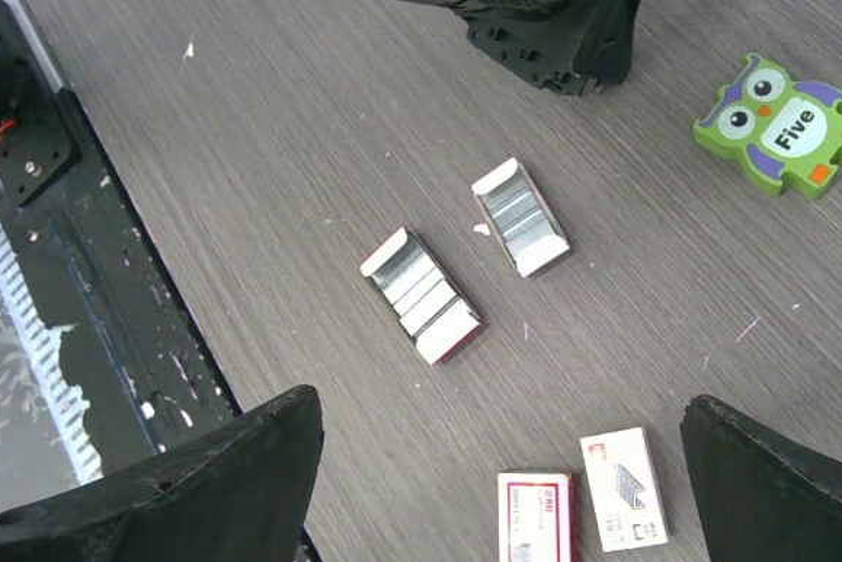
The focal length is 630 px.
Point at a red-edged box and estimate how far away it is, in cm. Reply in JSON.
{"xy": [537, 494], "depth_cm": 31.8}
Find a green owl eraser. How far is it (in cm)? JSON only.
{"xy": [777, 127], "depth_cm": 30.5}
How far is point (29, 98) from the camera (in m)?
0.486
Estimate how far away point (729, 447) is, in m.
0.095
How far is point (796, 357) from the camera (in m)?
0.303
